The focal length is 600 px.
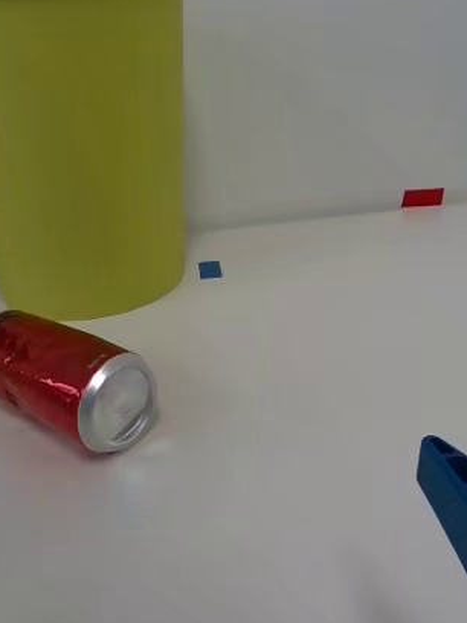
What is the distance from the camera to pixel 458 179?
642 millimetres

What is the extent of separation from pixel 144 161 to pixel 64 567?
0.271 metres

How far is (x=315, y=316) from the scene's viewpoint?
43.2cm

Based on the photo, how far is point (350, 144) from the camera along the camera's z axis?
0.603 m

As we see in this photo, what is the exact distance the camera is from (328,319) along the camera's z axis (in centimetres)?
42.6

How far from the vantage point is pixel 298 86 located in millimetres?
567

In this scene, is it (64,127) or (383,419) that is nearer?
(383,419)

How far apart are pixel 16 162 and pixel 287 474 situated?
263mm

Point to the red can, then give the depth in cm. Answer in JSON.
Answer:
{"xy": [66, 380], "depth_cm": 29.1}

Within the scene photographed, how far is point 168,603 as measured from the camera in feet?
0.751

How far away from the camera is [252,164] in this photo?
59.5 centimetres

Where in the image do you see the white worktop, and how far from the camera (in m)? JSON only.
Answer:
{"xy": [292, 530], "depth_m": 0.258}

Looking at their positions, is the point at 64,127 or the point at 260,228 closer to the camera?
the point at 64,127

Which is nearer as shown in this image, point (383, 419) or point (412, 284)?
point (383, 419)

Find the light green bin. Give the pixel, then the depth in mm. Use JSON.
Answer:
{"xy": [57, 142], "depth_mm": 381}

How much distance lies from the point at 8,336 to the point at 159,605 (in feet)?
0.556

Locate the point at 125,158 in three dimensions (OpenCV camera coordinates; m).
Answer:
(-0.074, -0.106, 0.404)

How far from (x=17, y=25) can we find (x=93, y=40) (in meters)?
0.045

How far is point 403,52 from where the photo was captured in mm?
569

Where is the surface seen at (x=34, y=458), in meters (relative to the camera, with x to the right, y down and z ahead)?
(-0.103, 0.076, 0.307)
